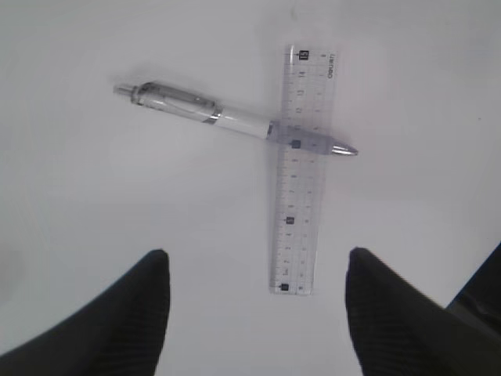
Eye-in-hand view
Measured sideways from the fingers, the position of the white pen at pixel (x=155, y=95) is 60 millimetres to the left.
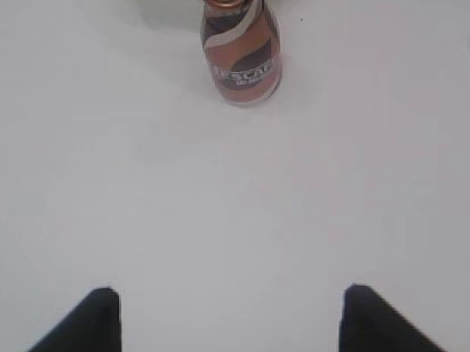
Measured sideways from the fingers, the position of the bottle at pixel (x=239, y=34) is 9 millimetres to the right.
